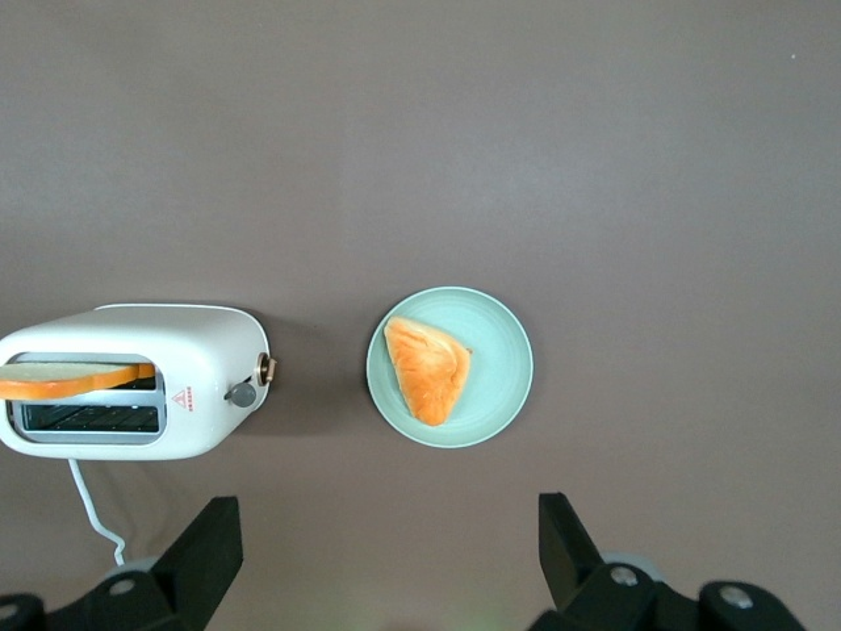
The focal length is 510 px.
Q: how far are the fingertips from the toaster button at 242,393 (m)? 0.378
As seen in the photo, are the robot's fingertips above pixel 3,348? no
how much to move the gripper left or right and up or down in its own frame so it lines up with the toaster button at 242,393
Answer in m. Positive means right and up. (-0.171, -0.064)
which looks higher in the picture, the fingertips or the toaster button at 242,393 the toaster button at 242,393
